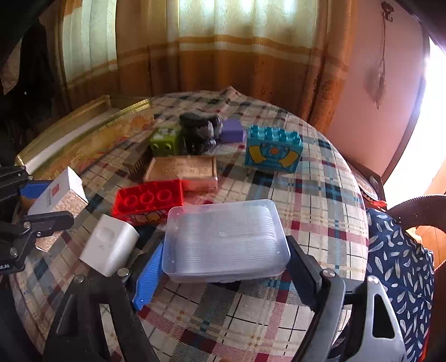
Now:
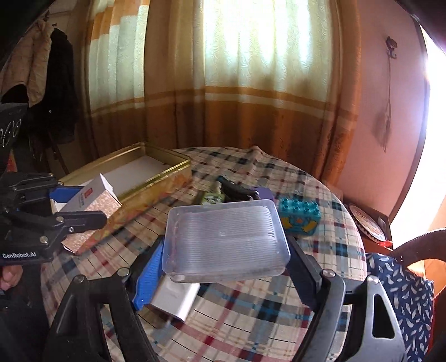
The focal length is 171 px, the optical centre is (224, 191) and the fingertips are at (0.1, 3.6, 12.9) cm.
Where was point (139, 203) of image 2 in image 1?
[92, 150]
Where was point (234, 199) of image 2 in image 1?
[191, 130]
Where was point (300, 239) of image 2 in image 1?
[277, 176]
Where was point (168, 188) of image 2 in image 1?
[124, 132]
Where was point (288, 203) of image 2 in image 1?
[259, 129]
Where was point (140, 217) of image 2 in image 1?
[94, 166]
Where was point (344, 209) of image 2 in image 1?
[334, 149]
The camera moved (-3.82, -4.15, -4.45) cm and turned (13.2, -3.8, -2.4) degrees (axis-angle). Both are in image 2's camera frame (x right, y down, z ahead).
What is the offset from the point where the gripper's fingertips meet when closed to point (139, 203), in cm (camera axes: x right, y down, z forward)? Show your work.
Match in image 1: (92, 150)
Lens distortion: too large to triangulate
Estimated depth ≈ 25.2 cm
Right of the camera ≈ -13.8 cm
Down from the camera ≈ 1.9 cm
From the fingertips = (right, down, depth) − fingertips = (-13.8, 1.9, 25.2) − (0.1, 3.6, 12.9) = (-13.9, -1.7, 12.3) cm
Would the fingertips close on that exact spot? no
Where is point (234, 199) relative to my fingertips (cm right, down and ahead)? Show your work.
Match in image 1: (191, 130)
Lens distortion: too large to triangulate
Estimated depth ≈ 25.3 cm
Right of the camera ≈ 1.3 cm
Down from the camera ≈ 1.2 cm
From the fingertips = (right, down, depth) − fingertips = (1.3, 1.2, 25.3) − (0.1, 3.6, 12.9) = (1.2, -2.4, 12.4) cm
Would the fingertips close on that exact spot? no
